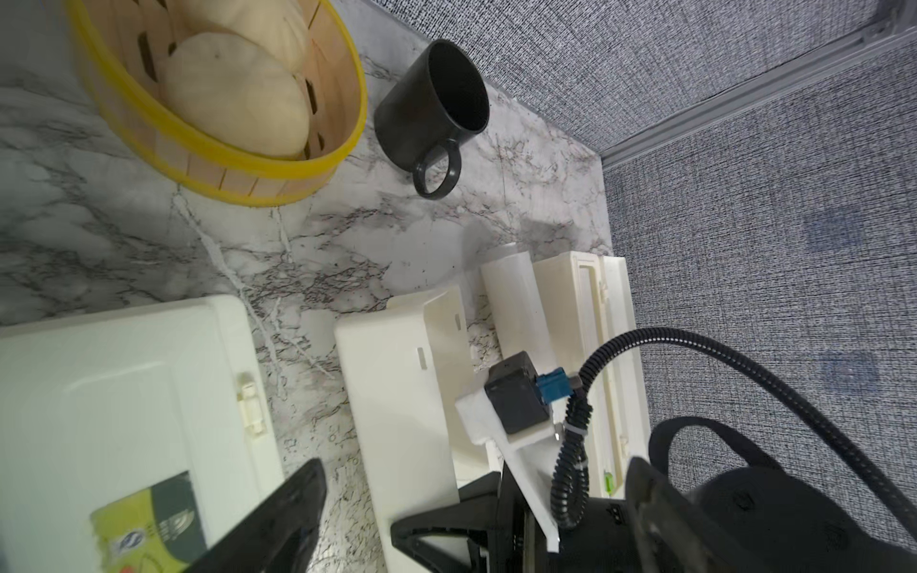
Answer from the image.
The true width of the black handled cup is 8.0 cm.
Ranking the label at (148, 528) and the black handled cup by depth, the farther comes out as the black handled cup.
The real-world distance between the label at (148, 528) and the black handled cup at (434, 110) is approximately 30.0 cm.
